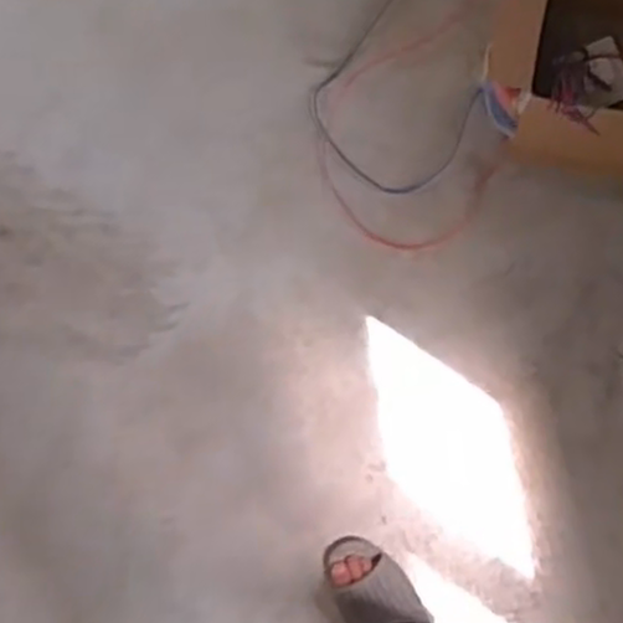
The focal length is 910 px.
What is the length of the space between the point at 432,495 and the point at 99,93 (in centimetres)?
70.8

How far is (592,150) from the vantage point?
1.17 m

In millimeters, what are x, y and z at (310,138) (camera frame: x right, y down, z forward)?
(0, -237, 1227)

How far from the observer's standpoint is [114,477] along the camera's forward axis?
1.20 m

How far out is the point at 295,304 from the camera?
3.986ft

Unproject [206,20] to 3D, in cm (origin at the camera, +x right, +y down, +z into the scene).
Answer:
(-14.7, -41.2, 126.7)

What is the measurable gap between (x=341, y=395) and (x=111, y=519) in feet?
1.09

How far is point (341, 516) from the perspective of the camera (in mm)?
1181

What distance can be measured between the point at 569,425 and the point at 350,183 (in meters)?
0.43

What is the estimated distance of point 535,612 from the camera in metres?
1.16

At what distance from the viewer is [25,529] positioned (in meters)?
1.21

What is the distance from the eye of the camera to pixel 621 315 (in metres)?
1.18

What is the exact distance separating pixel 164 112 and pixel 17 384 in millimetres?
413

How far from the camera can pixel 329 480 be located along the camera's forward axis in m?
1.19

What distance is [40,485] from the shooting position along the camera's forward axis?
1.21m

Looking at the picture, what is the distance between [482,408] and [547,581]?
228 millimetres

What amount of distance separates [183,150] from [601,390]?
2.121 feet

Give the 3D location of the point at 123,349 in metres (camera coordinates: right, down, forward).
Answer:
(-0.244, 0.047, 1.214)
